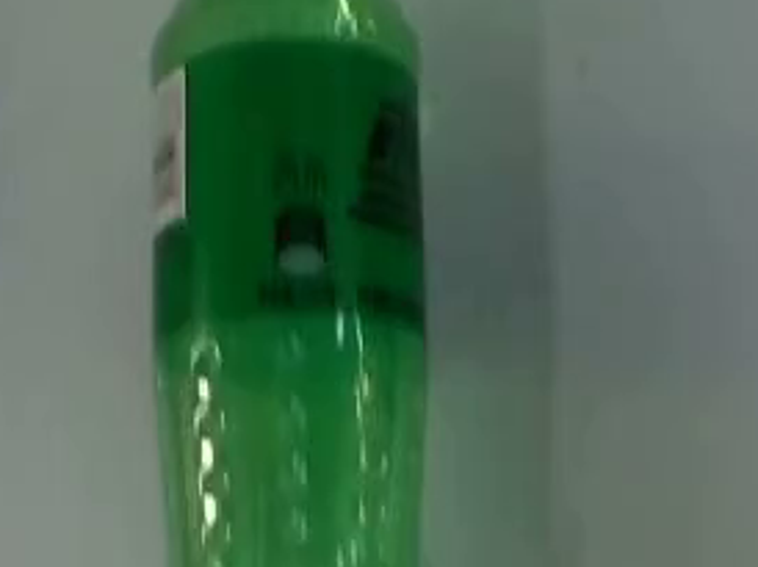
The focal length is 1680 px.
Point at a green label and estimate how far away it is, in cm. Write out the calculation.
Position in the image: (286, 156)
Edges: (289, 42), (289, 311)
Span in the image = 311 - 42 = 269 px
Physical span ≈ 5.9 cm
Distance from the camera = focal length * physical span / span in the image = 1680 * 5.9 / 269 = 36.8 cm
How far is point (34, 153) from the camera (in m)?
0.422
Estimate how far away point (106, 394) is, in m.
0.405
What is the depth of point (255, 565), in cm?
33.6
